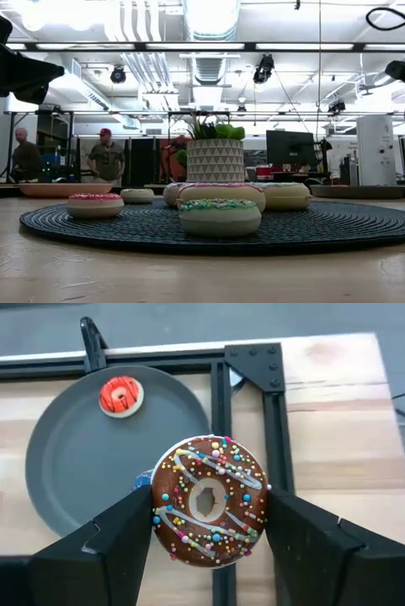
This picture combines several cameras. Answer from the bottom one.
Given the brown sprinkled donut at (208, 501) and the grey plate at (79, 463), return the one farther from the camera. The grey plate.
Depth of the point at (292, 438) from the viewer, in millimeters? Around 289 mm.
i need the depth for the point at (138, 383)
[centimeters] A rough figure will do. Around 30 cm.
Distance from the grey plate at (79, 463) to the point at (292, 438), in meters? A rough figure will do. Around 0.23 m.
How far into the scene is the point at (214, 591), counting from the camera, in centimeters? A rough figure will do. Around 23 cm.
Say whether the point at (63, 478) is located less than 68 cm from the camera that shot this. Yes.
